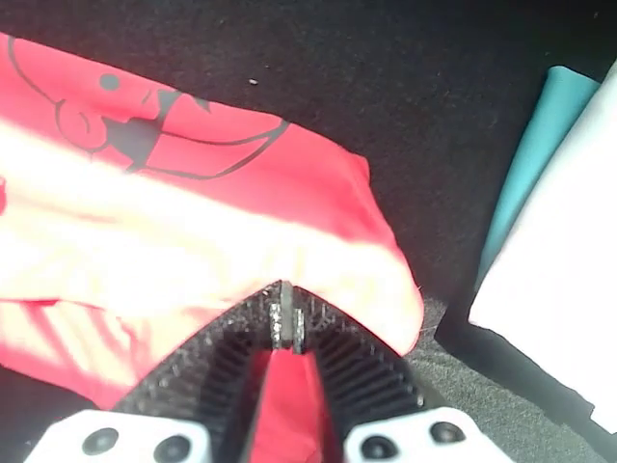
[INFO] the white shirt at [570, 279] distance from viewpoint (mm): 191
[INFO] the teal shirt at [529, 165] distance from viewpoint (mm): 230
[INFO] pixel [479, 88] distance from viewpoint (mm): 237
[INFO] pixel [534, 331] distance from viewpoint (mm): 193
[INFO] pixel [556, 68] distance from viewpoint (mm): 233
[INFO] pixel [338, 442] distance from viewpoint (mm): 77
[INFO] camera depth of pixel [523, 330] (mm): 195
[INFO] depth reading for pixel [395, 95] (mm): 236
